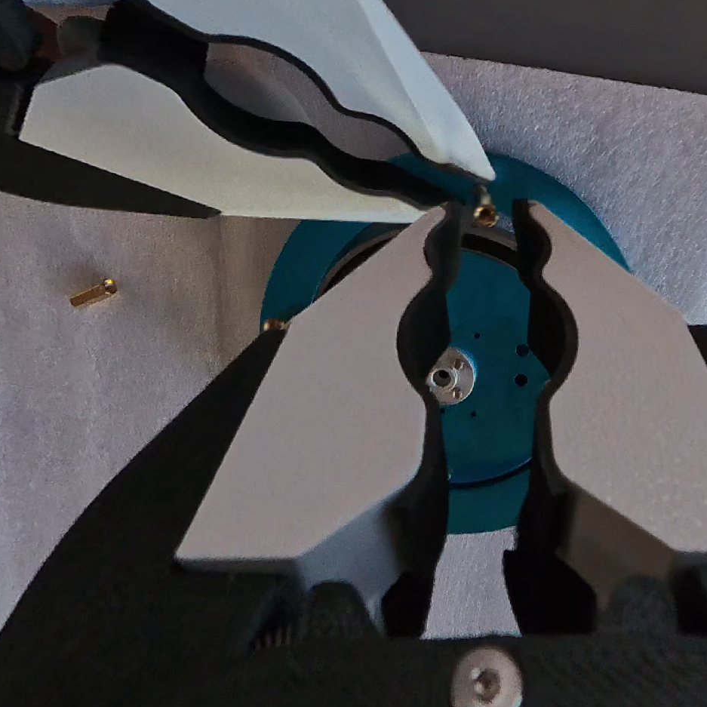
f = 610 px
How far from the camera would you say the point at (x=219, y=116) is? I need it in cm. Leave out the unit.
13.9
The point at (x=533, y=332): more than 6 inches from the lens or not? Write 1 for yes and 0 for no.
0
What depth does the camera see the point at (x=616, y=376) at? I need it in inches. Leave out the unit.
3.2
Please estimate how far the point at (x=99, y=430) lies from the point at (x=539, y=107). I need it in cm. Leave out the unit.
21.1
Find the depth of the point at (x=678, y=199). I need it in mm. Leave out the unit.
170
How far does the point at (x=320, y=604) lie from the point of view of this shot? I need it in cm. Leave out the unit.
6.6
